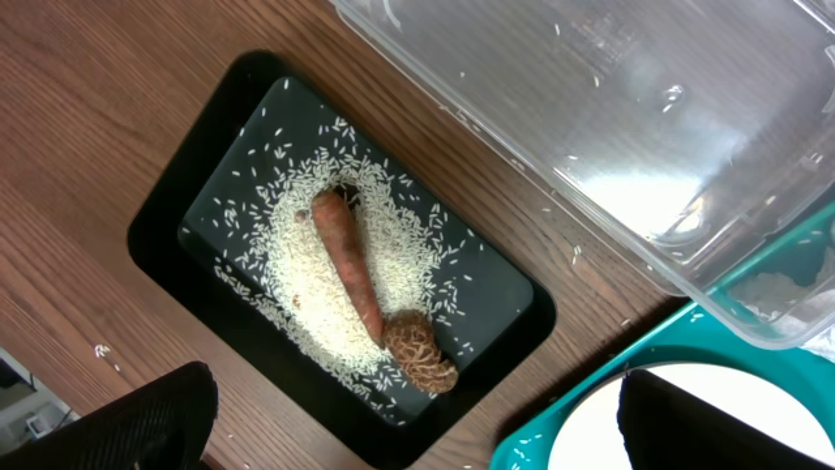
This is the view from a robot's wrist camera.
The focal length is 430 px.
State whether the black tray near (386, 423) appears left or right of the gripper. left
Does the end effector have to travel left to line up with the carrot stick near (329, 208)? yep
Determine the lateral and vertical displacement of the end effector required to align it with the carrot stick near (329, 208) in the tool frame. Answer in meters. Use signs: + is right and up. [-0.062, -0.040]
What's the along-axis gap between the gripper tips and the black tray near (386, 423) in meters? 0.173
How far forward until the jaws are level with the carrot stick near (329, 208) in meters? 0.204
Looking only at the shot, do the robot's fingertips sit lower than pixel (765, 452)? nope
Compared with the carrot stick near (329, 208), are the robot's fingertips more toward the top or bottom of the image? bottom
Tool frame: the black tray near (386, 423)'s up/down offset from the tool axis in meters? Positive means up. -0.218
